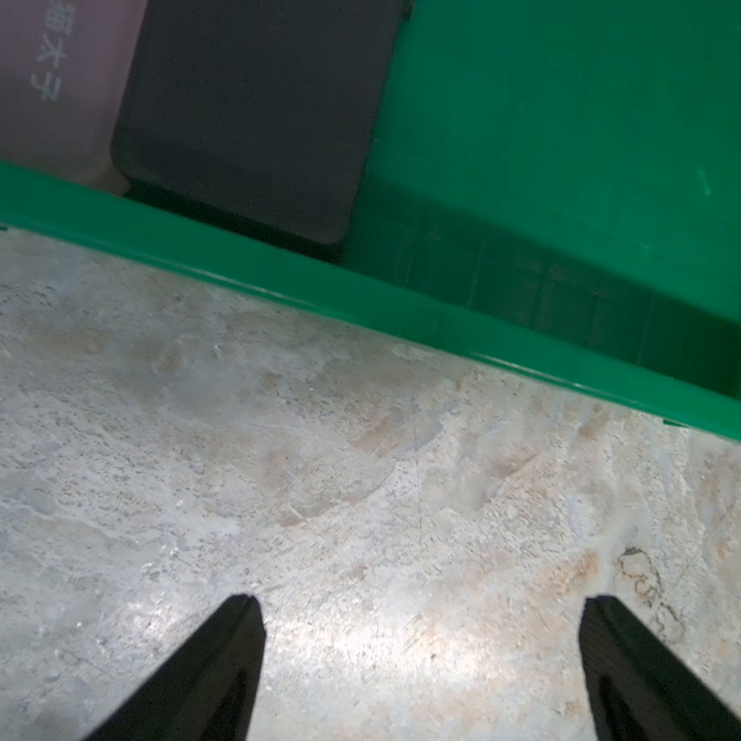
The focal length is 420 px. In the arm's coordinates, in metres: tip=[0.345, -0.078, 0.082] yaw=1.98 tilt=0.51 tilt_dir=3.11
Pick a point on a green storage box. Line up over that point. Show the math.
Green storage box: pixel (663, 208)
Spot straight below the gripper: (381, 510)
Gap right in the image ≈ 0.126 m
Gap up in the image ≈ 0.119 m
Image right, in the arm's axes = (cos(yaw), sin(yaw)) = (cos(1.98), sin(1.98)) = (-0.398, 0.917)
Image up, in the arm's axes = (-sin(yaw), cos(yaw)) = (-0.917, -0.398)
Move = gap right × image right + gap up × image up = 0.126 × (-0.398, 0.917) + 0.119 × (-0.917, -0.398) = (-0.159, 0.068) m
Goal = tip + move = (0.345, -0.078) + (-0.159, 0.068) = (0.186, -0.010) m
Length of the move = √((-0.159)² + 0.068²) = 0.173 m
Lined up before the move (within 0.02 m)? 0.173 ≥ 0.02, so no
